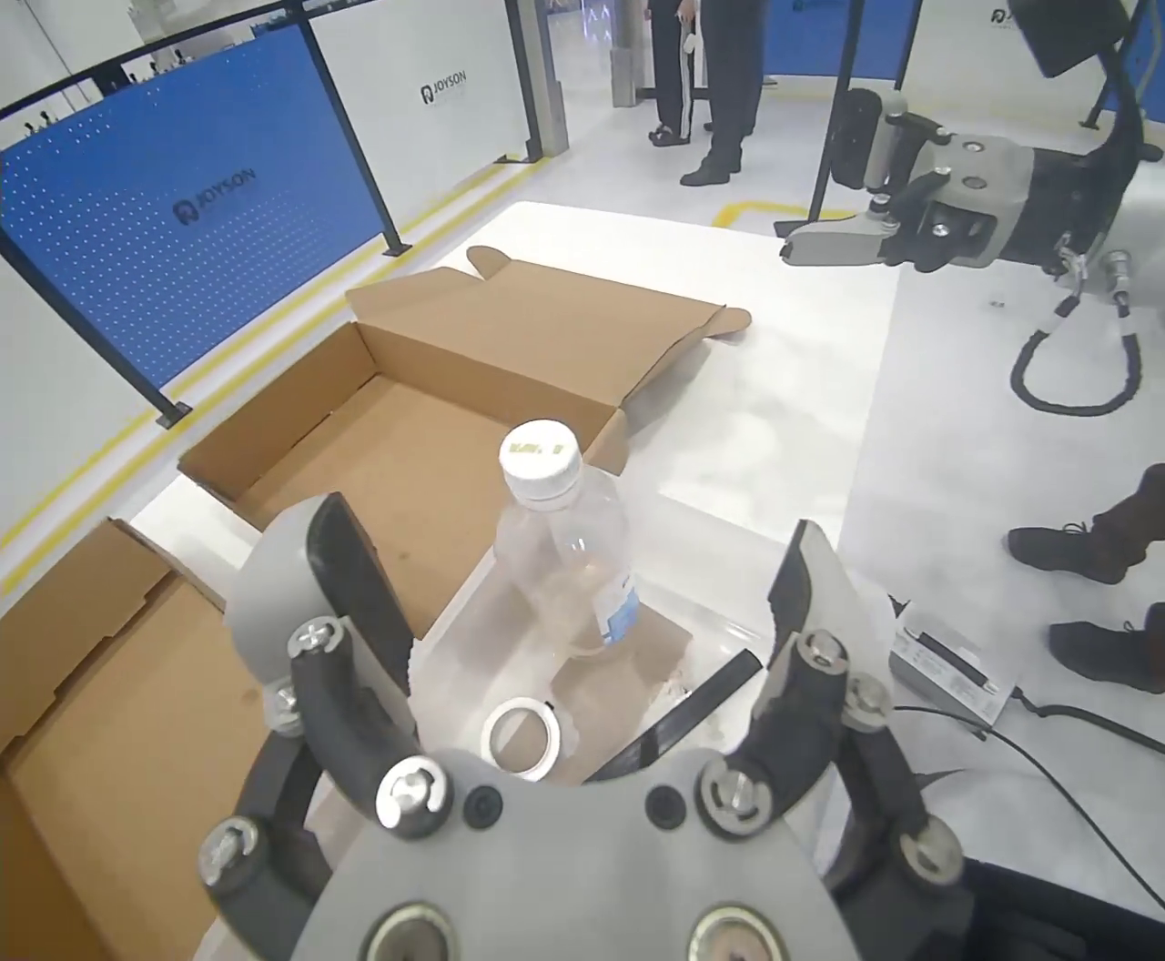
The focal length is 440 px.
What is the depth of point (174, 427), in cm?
177.3
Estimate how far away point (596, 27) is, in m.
3.284
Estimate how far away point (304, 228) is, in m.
2.067
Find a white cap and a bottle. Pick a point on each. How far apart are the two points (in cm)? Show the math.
White cap: pixel (540, 455), depth ~ 15.9 cm
Bottle: pixel (564, 545), depth ~ 18.2 cm
Gap in the image plane ~ 3.6 cm
Depth gap = 18.2 - 15.9 = 2.3 cm
Distance = sqrt(gap in the image plane**2 + depth gap**2) = sqrt(3.6**2 + 2.3**2) = 4.3 cm
